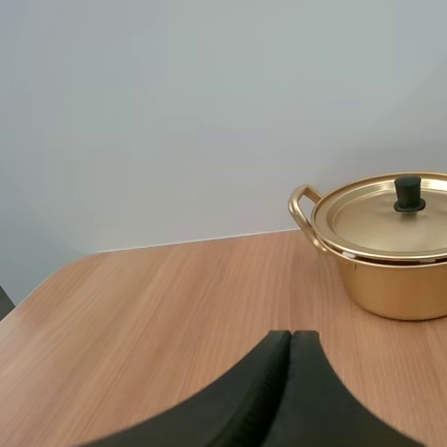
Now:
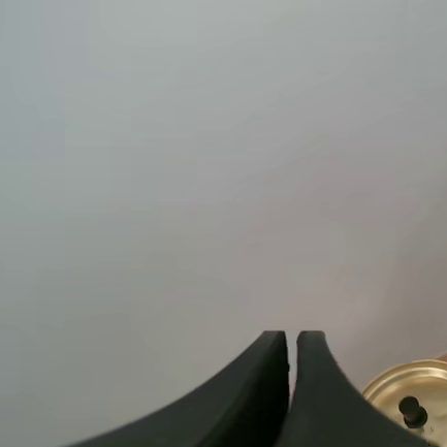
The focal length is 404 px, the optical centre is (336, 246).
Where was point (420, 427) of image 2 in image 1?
[414, 213]
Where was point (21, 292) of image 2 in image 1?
out of view
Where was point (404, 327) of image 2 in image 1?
[430, 151]
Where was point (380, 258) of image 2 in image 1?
[438, 36]
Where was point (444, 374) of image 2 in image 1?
out of view
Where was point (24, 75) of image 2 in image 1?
out of view
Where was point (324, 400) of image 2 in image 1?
on the gripper
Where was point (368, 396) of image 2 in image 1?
[361, 187]
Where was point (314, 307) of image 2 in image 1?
[339, 67]
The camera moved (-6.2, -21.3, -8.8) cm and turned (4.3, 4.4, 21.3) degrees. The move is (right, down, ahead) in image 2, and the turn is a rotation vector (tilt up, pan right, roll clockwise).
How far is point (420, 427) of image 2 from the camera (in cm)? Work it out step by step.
Same point in image 1: (414, 213)
Lens distortion: small
Without the rotation = (414, 213) rotated by (-4.3, -4.4, -21.3) degrees = (371, 223)
Disparity in y = 223 − 427 = -204 px
Pixels from centre = 223 − 246 = -23 px
Depth = (focal length × move down − pixels from centre × move ahead) ÷ disparity = (404 × (-21.3) − (-23) × (-8.8)) ÷ (-204) = (-8605.2 − 202.4) ÷ (-204) = -8807.6 ÷ (-204) = 43.2 cm
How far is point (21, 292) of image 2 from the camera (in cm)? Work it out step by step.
Same point in image 1: out of view, so can't triangulate
Depth ≈ 40.0 cm
